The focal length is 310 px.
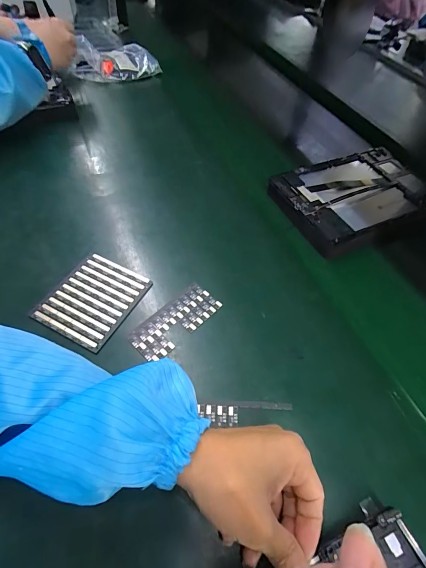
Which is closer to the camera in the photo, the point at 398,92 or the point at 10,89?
the point at 10,89

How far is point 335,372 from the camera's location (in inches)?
11.99

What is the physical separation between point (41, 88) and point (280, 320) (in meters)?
0.540

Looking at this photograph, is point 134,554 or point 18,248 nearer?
point 134,554

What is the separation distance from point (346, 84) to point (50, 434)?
134.6cm

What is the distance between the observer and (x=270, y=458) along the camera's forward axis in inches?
7.77

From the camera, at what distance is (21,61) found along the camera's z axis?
472mm

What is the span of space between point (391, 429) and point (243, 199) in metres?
0.333

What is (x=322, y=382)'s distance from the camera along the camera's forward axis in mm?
297

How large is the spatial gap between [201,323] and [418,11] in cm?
174.2

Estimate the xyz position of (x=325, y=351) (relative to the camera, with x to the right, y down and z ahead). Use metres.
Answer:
(0.120, 0.072, 0.320)

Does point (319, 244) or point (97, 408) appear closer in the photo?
point (97, 408)

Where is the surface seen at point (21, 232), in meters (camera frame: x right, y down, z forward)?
(-0.245, -0.066, 0.400)

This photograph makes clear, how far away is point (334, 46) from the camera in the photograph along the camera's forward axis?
1.039m

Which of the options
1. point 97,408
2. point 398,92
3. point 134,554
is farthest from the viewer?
point 398,92

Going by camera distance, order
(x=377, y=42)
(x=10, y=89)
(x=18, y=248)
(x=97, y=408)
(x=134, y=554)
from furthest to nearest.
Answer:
(x=377, y=42) > (x=10, y=89) > (x=18, y=248) > (x=134, y=554) > (x=97, y=408)

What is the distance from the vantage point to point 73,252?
37.6cm

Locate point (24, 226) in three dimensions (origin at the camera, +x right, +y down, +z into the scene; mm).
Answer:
(-245, -74, 406)

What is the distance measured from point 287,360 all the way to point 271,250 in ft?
0.492

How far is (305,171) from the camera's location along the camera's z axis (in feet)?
1.559

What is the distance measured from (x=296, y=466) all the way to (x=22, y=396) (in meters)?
0.190

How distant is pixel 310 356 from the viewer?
0.314m

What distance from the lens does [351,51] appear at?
1032mm
